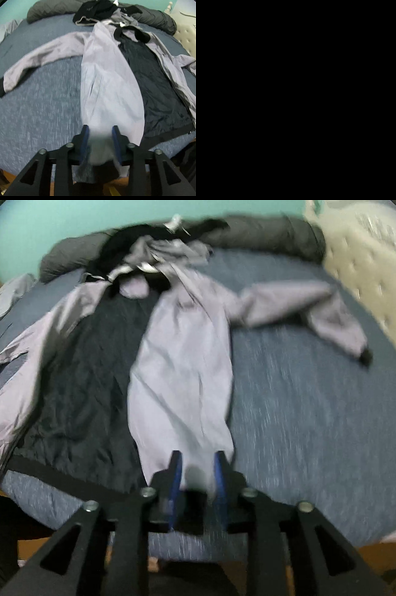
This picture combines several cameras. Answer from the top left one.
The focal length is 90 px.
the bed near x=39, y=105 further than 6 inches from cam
yes
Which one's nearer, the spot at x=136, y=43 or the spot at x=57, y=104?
the spot at x=57, y=104
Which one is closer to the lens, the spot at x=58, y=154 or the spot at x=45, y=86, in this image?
the spot at x=58, y=154
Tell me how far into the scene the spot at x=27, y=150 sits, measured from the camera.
~6.4 inches
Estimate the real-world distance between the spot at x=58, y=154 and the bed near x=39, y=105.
~8.2 inches
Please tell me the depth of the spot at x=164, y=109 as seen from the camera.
~10.0 inches
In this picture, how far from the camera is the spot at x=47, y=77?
~10.4 inches
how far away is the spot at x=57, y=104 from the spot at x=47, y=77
~4.2 inches
